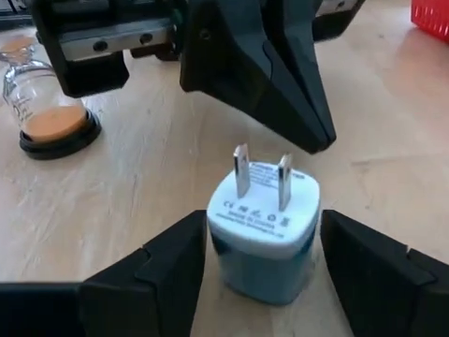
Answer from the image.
### Suppose we store range-from-camera for the hourglass and the blue-and-white plug adapter. Which gets the minimum of the two ranges, the hourglass or the blue-and-white plug adapter?
the blue-and-white plug adapter

### Between the blue-and-white plug adapter and the hourglass, which would min() with key set to pixel x return, the hourglass or the blue-and-white plug adapter?
the hourglass

### Which half of the photo should I crop off to remove the hourglass, left or right?
left

### If objects were handed over in order from the top of the image to the bottom, which of the blue-and-white plug adapter or the hourglass would be handed over first?
the hourglass

